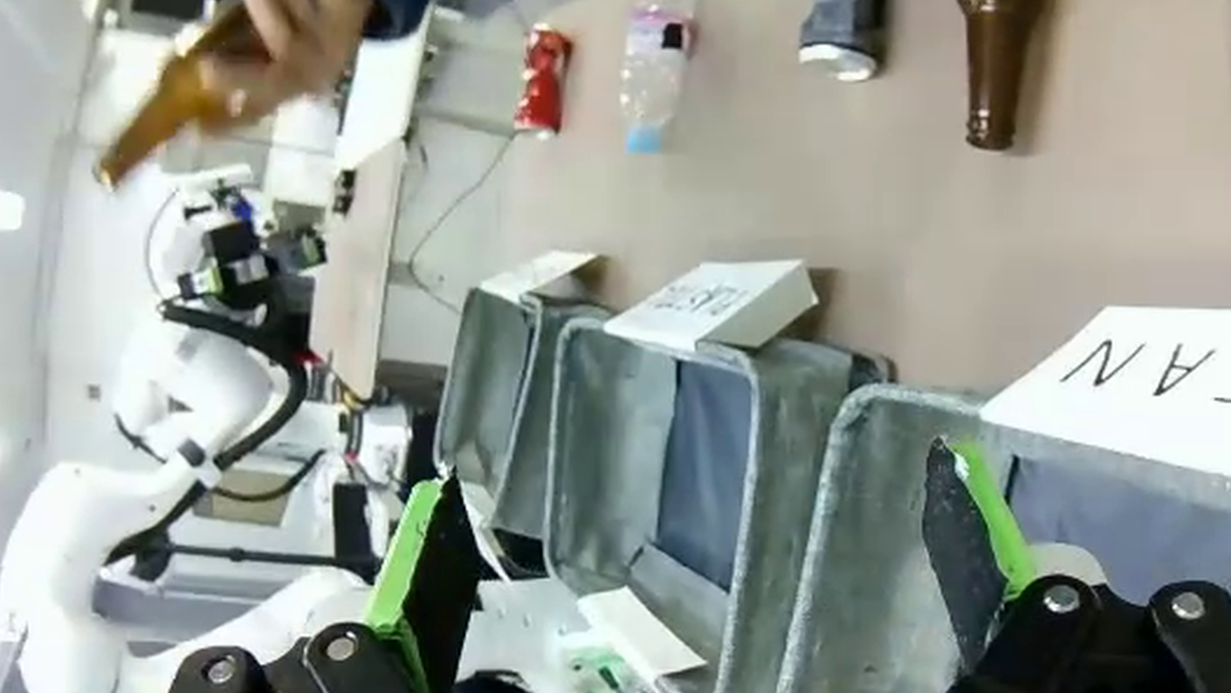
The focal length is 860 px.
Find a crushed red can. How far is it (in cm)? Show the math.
Pixel: (539, 113)
Edges: (536, 134), (551, 30)
Span in pixels = √((551 − 536)² + (134 − 30)²) = 105 px
Real span ≈ 13.1 cm
Distance from the camera = focal length × real span / span in pixels = 860 × 13.1 / 105 = 107.3 cm
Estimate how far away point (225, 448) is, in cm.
84.9
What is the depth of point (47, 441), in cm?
437.4
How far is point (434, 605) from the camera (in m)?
0.122
